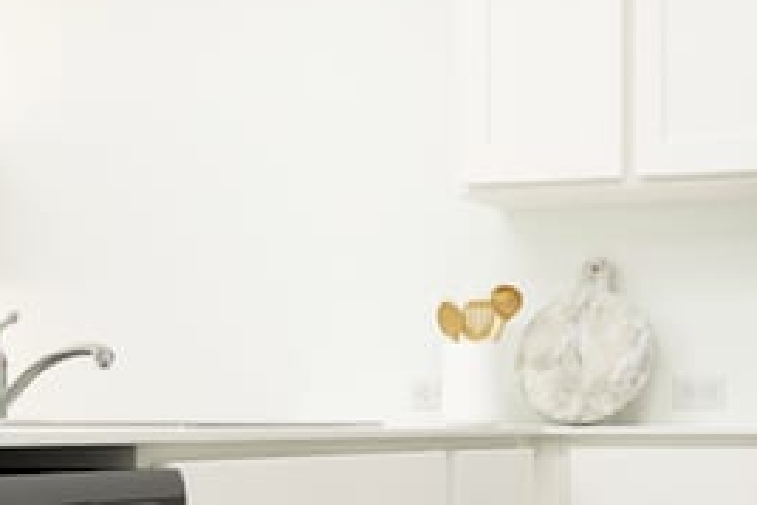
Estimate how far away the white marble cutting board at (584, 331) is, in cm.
374.4
